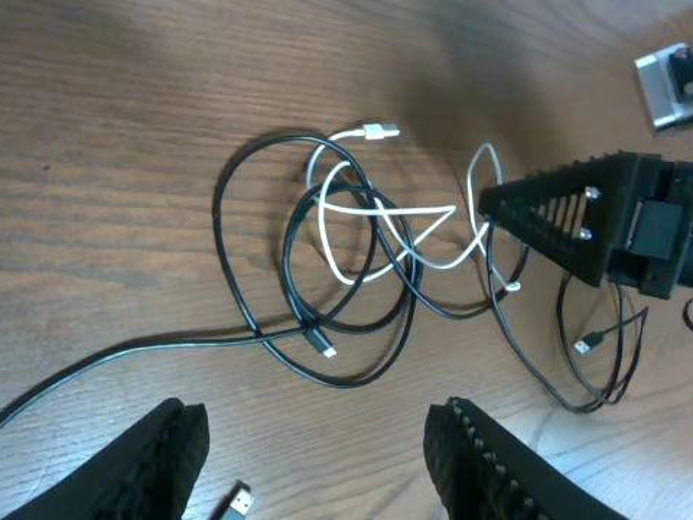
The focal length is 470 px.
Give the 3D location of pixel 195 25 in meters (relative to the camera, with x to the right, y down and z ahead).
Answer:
(-0.098, -0.153, 0.298)

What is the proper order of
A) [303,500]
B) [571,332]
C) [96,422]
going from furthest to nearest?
[571,332] → [303,500] → [96,422]

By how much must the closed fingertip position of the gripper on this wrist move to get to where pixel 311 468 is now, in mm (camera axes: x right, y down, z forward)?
(-18, 113, 233)

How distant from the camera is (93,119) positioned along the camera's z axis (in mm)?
259

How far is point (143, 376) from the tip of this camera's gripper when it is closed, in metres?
0.208

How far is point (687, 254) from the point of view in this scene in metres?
0.241

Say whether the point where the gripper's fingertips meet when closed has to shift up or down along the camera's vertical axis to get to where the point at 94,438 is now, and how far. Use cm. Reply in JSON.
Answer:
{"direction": "down", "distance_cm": 6.5}

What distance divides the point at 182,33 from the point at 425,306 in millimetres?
274

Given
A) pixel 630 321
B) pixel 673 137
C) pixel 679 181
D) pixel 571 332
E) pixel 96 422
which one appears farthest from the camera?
pixel 673 137

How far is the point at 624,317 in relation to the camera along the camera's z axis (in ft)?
1.961

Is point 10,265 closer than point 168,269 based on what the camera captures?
Yes

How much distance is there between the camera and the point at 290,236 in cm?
31.9

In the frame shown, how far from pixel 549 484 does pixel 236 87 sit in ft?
1.002

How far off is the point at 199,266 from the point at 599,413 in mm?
494

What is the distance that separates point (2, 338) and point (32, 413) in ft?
0.139

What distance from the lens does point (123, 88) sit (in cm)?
26.9

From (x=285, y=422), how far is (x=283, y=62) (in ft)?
0.833

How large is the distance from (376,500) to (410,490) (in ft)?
0.118

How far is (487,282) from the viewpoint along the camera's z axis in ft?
1.481

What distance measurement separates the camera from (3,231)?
230 mm

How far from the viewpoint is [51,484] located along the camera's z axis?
0.236 m

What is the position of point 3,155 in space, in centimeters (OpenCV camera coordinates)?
(-17.9, -5.5, 23.2)

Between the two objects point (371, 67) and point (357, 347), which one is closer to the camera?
point (357, 347)

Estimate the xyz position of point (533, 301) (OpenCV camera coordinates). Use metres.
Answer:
(0.190, 0.042, 0.492)

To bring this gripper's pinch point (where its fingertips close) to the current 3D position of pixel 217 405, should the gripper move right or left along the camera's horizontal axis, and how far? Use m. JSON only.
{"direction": "left", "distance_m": 0.075}

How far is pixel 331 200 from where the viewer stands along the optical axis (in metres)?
0.352

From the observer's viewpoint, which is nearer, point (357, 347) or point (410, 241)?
point (357, 347)
